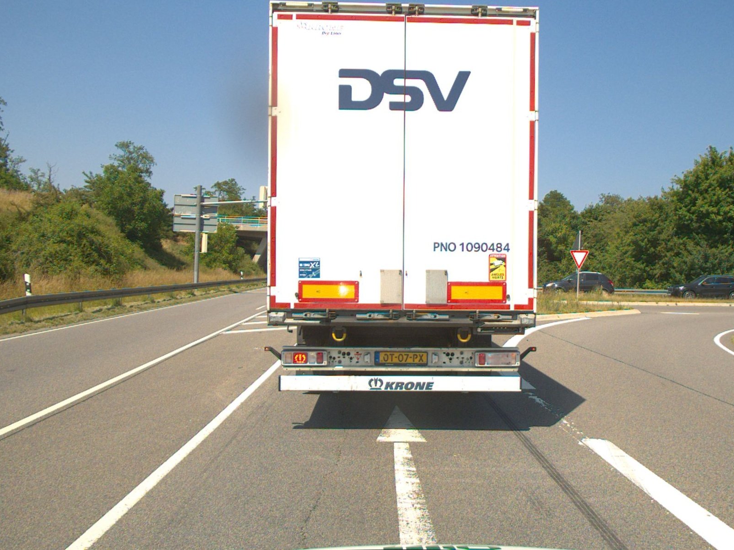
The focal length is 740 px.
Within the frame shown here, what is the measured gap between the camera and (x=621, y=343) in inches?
666

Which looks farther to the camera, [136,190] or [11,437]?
[136,190]

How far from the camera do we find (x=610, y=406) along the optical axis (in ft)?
28.4

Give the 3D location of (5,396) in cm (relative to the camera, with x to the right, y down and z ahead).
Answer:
(-437, 140, 919)

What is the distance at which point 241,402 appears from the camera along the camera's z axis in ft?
29.0

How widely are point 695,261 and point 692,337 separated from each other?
33.5 metres

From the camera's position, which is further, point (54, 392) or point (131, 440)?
point (54, 392)

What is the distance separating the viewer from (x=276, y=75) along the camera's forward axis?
6.95 meters

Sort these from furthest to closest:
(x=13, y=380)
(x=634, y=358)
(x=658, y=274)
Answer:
(x=658, y=274), (x=634, y=358), (x=13, y=380)

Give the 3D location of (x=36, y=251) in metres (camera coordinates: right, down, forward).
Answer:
(-14.70, -0.98, 33.70)

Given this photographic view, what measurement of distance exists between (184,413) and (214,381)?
7.56 ft

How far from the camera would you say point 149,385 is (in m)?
9.99

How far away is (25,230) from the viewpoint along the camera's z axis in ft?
116

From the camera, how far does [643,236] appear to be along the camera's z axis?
2131 inches

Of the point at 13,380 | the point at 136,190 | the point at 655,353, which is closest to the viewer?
the point at 13,380

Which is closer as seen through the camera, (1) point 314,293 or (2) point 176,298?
(1) point 314,293

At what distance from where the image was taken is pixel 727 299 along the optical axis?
3854 cm

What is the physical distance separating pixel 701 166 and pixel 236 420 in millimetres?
51624

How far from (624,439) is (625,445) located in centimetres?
23

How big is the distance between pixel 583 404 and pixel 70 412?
578cm

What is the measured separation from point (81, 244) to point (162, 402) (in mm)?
28467

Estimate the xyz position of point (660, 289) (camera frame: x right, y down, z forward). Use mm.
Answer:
(18963, 888, 47028)

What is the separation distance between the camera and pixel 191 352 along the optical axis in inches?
550
